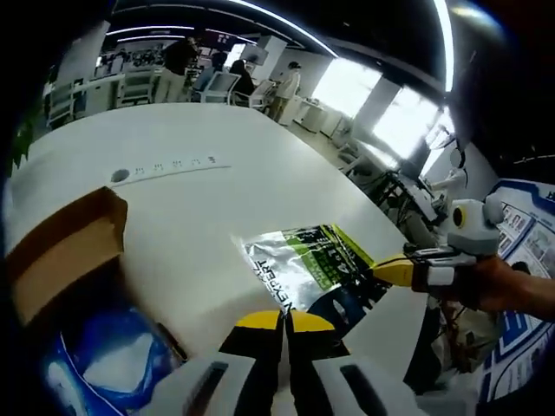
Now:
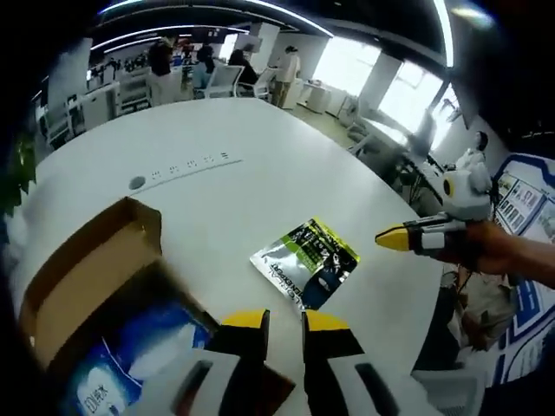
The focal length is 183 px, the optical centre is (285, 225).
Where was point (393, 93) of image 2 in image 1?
[388, 117]
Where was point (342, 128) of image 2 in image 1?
[334, 149]
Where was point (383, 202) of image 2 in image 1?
[371, 222]
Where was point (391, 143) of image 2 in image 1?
[382, 166]
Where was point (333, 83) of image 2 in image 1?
[330, 103]
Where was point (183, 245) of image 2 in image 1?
[155, 247]
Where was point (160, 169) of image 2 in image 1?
[145, 166]
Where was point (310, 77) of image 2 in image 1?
[309, 95]
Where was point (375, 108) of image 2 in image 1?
[369, 131]
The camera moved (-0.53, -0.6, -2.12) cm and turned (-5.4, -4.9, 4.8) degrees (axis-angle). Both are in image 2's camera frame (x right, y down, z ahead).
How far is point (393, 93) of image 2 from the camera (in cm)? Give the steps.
Match in image 1: (388, 117)
Lens distortion: too large to triangulate
Depth by eye ≈ 258.8 cm
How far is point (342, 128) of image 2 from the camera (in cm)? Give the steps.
Match in image 1: (334, 149)
Lens distortion: too large to triangulate
Depth by eye ≈ 325.2 cm
